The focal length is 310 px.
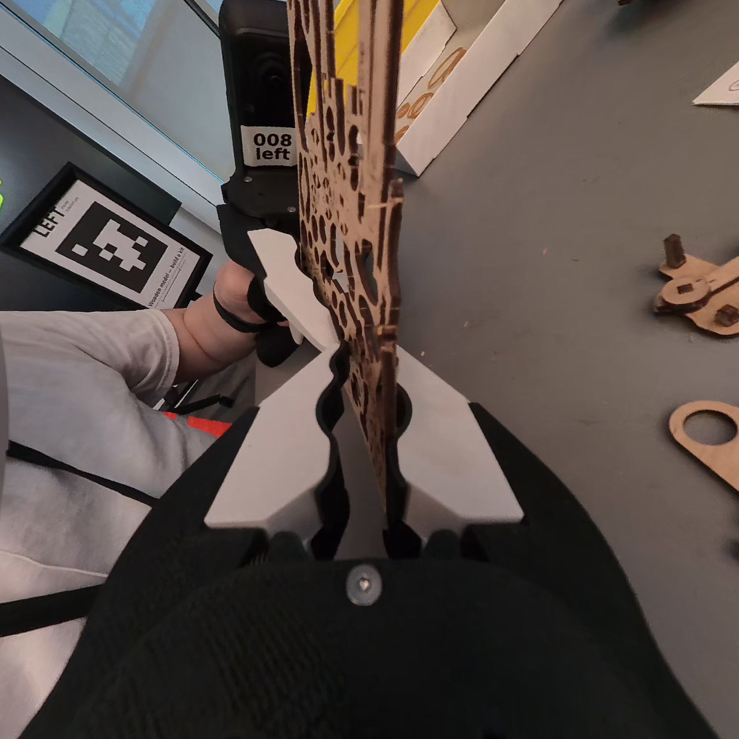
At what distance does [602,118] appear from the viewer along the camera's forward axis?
16.1 centimetres

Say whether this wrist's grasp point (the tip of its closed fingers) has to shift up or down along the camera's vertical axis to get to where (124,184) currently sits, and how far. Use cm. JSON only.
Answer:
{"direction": "up", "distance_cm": 63.3}

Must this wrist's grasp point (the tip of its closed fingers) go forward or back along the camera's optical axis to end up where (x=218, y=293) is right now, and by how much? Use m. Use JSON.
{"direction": "forward", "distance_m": 0.135}

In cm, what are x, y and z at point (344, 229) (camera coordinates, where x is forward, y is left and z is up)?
(11.1, 0.9, 5.0)

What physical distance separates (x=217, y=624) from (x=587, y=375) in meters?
0.131

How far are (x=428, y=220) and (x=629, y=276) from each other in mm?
151

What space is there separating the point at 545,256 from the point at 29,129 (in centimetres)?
154.5

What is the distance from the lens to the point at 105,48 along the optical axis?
1885 millimetres

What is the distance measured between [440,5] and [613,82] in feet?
1.016

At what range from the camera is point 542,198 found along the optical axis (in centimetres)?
16.7

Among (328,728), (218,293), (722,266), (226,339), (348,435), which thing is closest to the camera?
(328,728)

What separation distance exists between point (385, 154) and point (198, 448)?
38.3cm

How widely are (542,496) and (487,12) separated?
1.494 feet

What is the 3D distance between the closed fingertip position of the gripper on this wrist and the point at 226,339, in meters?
0.301

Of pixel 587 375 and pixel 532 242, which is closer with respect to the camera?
pixel 587 375

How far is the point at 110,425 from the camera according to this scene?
0.970ft

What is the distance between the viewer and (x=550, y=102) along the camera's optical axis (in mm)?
195

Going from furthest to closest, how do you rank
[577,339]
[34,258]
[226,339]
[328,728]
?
[34,258], [226,339], [577,339], [328,728]

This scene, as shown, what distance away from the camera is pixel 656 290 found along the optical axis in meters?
0.112

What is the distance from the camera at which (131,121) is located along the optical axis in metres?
2.035

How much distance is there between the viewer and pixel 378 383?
0.343 ft

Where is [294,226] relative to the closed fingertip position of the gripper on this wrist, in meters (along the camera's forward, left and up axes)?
(0.053, 0.048, 0.082)

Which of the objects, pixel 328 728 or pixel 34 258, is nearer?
pixel 328 728

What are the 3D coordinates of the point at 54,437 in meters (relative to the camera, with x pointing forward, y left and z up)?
(0.260, 0.264, -0.057)

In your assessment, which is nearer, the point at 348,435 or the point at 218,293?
the point at 348,435

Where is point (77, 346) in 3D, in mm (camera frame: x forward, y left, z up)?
(330, 311, 25)

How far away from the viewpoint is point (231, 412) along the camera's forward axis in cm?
183.4
